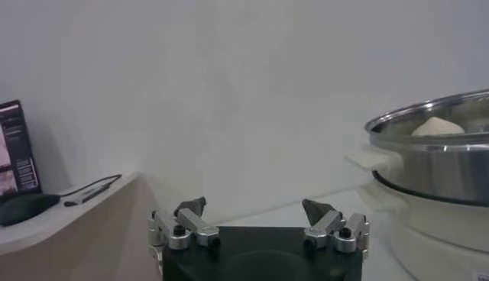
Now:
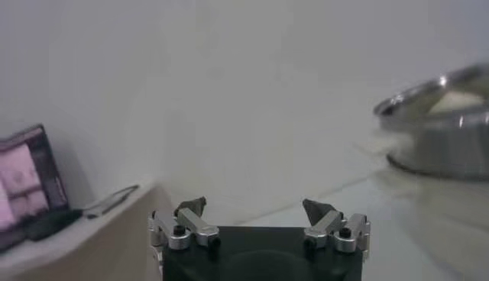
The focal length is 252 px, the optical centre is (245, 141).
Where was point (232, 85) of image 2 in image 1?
[227, 83]
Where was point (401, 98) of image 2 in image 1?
[390, 118]
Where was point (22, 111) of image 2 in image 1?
out of view
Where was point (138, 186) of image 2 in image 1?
[121, 176]
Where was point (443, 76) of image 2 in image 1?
[430, 101]
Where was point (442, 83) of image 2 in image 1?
[428, 107]
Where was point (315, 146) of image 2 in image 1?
[301, 153]
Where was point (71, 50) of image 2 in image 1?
[60, 26]
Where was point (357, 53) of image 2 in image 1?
[350, 68]
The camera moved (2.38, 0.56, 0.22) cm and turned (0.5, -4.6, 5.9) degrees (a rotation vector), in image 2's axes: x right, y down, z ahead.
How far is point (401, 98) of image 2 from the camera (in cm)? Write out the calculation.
Same point in image 1: (390, 118)
Lens distortion: small
With the camera's turn undone = (390, 118) rotated by (-0.5, 4.6, -5.9) degrees = (415, 102)
Parallax in x = 415 - 401 = 14 px
Pixels from centre = 415 - 245 = 170 px
Depth = (focal length * move right - pixels from centre * move ahead) / parallax = (252 * 2.38 - 170 * 0.22) / 14 = (599.76 - 37.4) / 14 = 562.36 / 14 = 40.2 cm
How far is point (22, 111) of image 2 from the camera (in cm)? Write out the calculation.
Same point in image 1: out of view, so can't triangulate
Depth by eye ~ 72.8 cm
